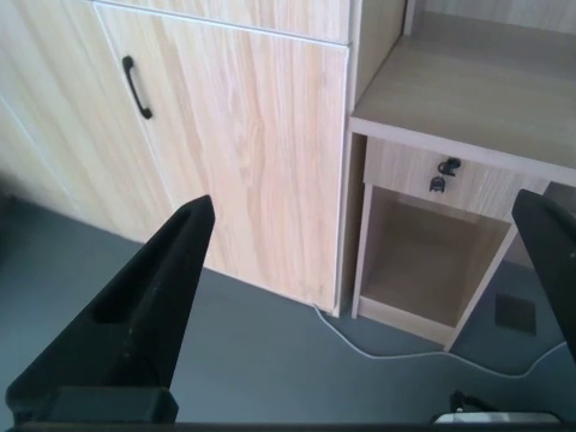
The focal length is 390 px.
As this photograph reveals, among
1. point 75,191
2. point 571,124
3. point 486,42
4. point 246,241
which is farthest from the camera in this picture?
point 75,191

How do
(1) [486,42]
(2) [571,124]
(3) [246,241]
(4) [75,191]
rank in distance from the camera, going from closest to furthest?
(2) [571,124]
(1) [486,42]
(3) [246,241]
(4) [75,191]

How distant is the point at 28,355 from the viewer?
38.93 inches

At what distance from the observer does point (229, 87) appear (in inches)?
24.31

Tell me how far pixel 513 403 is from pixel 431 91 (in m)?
0.719

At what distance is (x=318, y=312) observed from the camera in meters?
1.011

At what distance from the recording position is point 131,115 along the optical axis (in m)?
0.760

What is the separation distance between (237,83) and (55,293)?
824mm

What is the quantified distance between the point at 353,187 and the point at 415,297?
376 millimetres

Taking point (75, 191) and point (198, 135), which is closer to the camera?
point (198, 135)

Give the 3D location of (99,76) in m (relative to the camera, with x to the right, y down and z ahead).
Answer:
(-0.326, -0.242, 0.722)

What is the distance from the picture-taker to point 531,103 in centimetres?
57.2

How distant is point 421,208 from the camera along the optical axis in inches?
42.32

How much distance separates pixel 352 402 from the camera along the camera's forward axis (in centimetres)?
87.5

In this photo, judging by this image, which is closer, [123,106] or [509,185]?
[509,185]

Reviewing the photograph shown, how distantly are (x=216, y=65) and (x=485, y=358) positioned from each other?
86.2cm

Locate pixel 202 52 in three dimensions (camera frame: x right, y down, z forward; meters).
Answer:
(-0.124, -0.239, 0.596)

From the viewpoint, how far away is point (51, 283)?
110.9 centimetres

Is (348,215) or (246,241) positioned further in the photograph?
(246,241)

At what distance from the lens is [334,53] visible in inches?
20.22

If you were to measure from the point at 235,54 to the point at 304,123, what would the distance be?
0.445 ft

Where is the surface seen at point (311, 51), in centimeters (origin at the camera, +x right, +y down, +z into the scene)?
(3.1, -21.6, 52.4)

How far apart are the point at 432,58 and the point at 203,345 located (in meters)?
0.806
